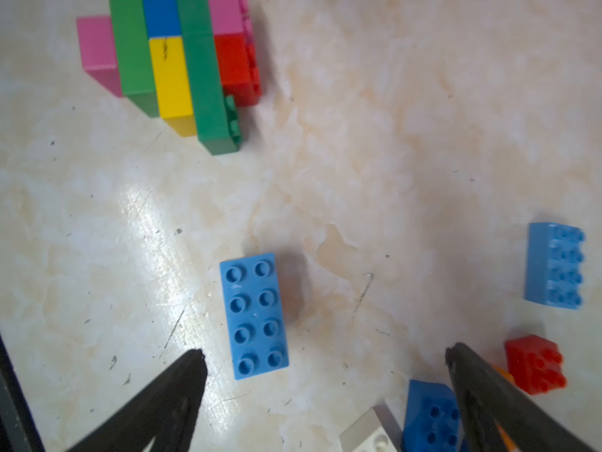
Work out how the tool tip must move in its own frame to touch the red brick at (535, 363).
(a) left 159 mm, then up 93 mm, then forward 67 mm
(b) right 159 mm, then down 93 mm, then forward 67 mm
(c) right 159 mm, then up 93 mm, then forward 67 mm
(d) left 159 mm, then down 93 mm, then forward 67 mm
(b) right 159 mm, then down 93 mm, then forward 67 mm
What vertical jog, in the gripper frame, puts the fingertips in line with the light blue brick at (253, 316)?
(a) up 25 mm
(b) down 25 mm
(b) down 25 mm
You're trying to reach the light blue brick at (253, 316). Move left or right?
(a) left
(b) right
(a) left
